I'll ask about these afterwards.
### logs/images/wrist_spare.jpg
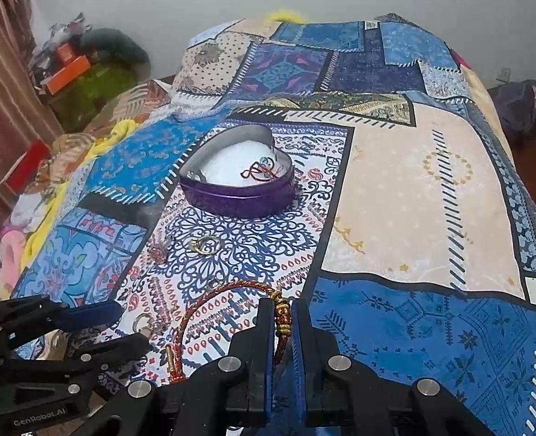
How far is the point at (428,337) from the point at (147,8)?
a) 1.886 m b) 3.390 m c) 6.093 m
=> a
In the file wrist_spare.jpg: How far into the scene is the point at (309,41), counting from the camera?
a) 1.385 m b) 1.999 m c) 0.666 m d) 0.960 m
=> c
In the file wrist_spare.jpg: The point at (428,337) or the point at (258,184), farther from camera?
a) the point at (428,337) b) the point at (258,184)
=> b
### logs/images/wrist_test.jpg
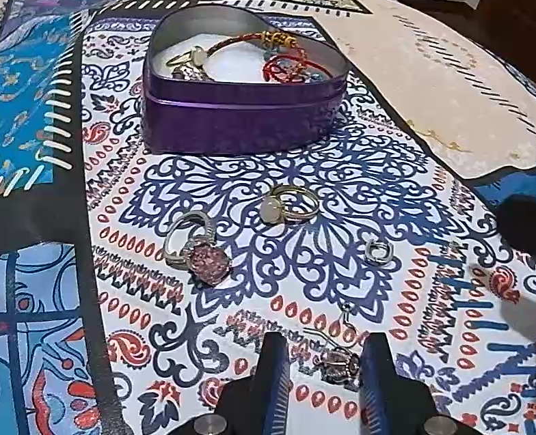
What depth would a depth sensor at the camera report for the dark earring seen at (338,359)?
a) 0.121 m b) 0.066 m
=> a
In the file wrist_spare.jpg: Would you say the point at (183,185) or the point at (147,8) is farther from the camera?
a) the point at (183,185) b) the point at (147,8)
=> b
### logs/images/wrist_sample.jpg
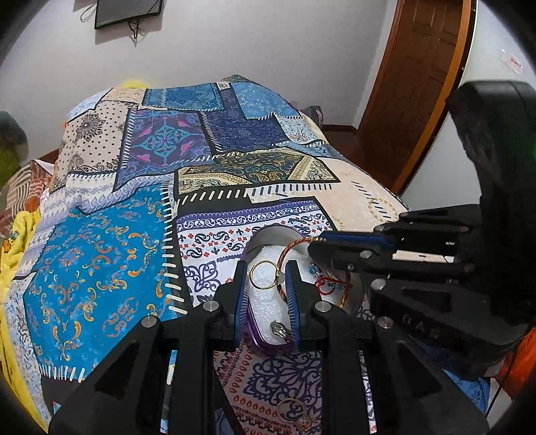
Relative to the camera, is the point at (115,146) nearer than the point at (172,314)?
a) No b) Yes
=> a
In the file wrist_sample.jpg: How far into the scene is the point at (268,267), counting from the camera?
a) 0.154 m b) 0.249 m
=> a
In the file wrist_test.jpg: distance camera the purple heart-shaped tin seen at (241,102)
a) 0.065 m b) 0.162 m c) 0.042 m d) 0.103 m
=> b
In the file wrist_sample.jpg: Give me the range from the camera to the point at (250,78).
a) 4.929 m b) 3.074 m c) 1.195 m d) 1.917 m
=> c
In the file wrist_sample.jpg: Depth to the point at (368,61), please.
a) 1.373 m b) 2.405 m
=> a
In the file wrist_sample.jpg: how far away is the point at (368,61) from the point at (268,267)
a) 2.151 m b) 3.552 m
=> a
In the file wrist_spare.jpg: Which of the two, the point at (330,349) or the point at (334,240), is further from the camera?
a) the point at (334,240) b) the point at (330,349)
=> a
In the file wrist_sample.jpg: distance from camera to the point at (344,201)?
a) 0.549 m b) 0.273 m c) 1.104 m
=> b
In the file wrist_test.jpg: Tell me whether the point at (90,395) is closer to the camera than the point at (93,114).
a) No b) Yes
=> b
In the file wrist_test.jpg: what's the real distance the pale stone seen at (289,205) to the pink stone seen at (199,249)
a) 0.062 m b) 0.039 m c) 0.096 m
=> b
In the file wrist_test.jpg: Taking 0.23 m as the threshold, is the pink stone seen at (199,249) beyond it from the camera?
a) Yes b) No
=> b
